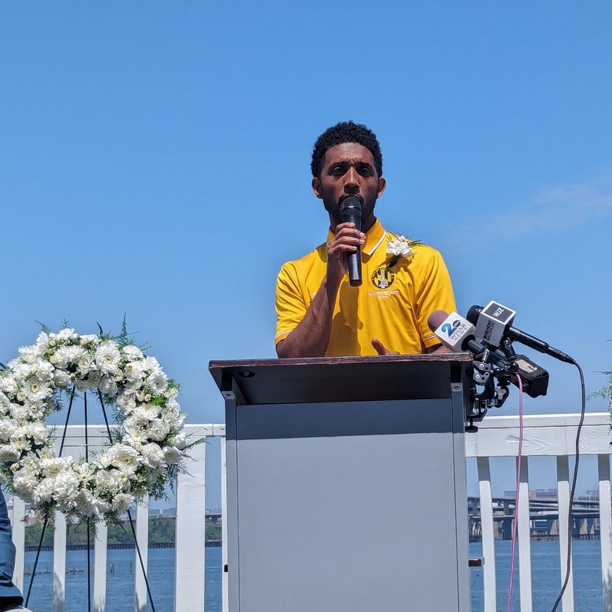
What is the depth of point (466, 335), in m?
2.729
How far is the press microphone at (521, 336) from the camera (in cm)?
270.5
